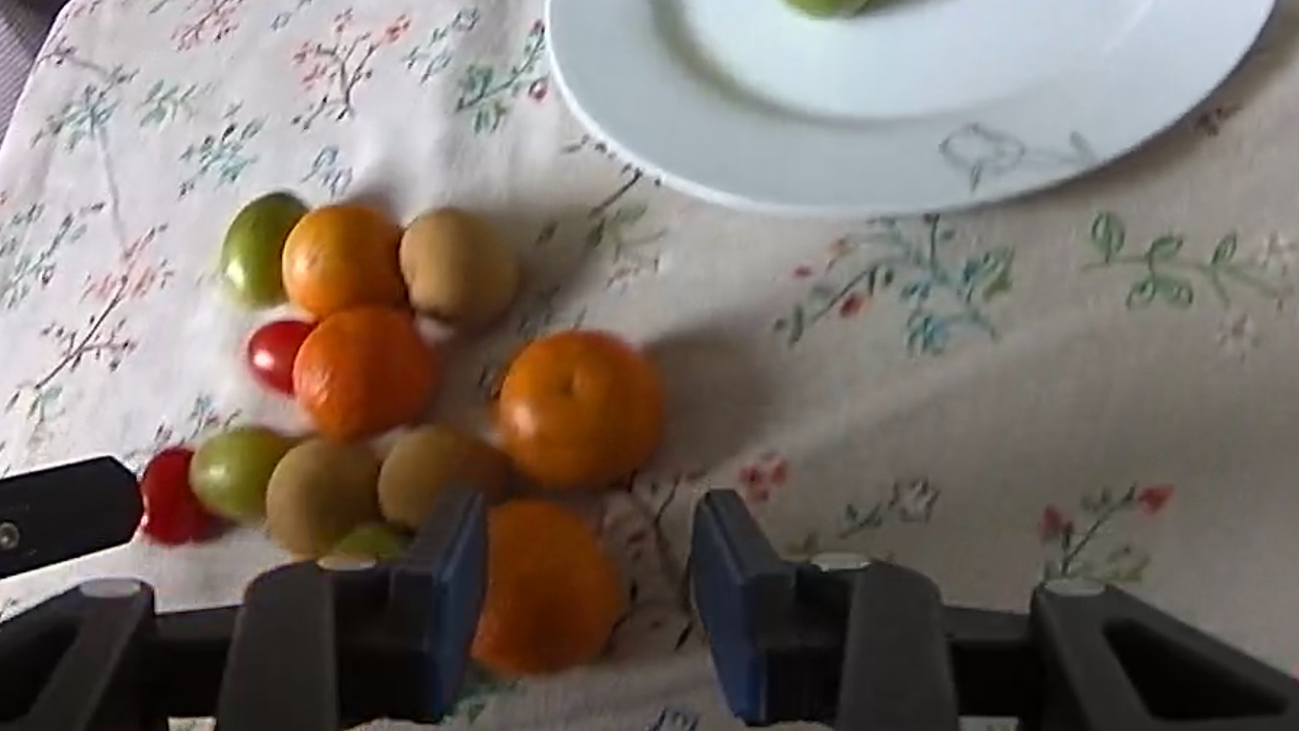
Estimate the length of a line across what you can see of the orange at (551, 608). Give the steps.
Actual span ≈ 3.1 cm
Edges: (544, 675), (564, 506)
Span in the image = √((564 − 544)² + (675 − 506)²) = 170 px
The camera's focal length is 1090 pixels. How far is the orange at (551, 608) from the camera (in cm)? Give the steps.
Depth = focal length × actual span ÷ span in the image = 1090 × 3.1 ÷ 170 = 19.9 cm
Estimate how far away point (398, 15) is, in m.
0.36
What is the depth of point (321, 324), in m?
0.25
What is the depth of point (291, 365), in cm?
26.3
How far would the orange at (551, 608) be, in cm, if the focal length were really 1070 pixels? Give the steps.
Depth = focal length × actual span ÷ span in the image = 1070 × 3.1 ÷ 170 = 19.5 cm
